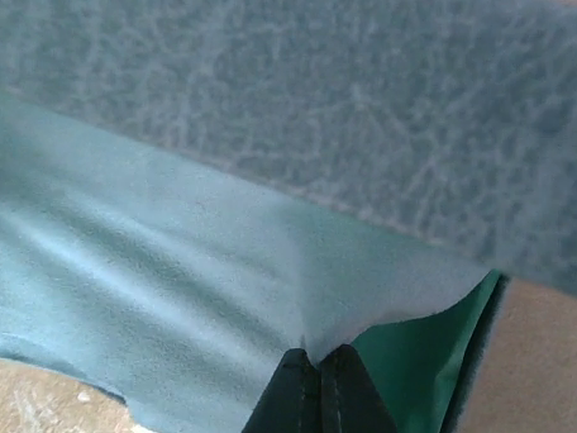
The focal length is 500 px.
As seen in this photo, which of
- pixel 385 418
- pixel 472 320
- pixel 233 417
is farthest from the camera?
pixel 233 417

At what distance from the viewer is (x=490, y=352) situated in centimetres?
10.6

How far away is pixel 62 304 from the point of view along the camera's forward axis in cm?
12.8

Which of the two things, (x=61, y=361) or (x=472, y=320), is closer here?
(x=472, y=320)

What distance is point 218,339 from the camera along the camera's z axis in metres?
0.12

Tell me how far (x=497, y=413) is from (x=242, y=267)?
0.211 feet

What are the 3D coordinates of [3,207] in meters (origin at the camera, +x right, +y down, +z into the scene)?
(-0.074, -0.003, 0.133)

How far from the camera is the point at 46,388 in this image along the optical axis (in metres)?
0.14

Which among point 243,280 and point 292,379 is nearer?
point 292,379

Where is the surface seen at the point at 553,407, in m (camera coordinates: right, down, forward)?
(0.057, 0.041, 0.103)

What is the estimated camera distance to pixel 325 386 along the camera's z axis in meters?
0.08

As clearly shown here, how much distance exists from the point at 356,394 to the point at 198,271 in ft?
0.18

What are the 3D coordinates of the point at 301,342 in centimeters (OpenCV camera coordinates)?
(0.3, 2.7, 10.8)

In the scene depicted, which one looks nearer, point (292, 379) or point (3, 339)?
point (292, 379)

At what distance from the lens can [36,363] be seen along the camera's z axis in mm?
141

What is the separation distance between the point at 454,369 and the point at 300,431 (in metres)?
0.05

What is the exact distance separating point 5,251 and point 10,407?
48mm

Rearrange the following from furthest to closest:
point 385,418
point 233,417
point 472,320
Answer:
point 233,417, point 472,320, point 385,418

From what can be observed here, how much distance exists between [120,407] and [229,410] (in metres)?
0.03

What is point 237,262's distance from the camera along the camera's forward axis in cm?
10.9

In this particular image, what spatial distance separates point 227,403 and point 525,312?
72mm

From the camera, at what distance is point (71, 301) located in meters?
0.13

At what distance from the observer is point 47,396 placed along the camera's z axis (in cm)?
14.2
